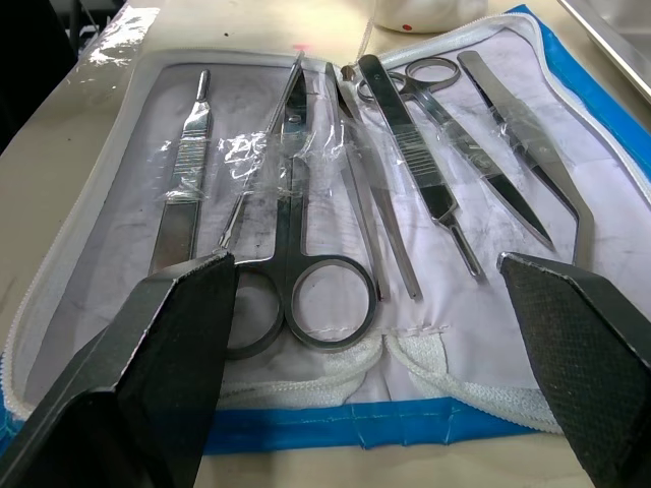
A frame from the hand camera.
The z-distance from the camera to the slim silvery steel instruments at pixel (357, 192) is 12.0 centimetres.
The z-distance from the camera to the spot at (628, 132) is 13.7 centimetres.
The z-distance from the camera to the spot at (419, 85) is 16.0 centimetres.
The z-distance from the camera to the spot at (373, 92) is 15.1 centimetres.
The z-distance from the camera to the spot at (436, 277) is 10.1 centimetres.
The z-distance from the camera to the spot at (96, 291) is 10.0 centimetres.
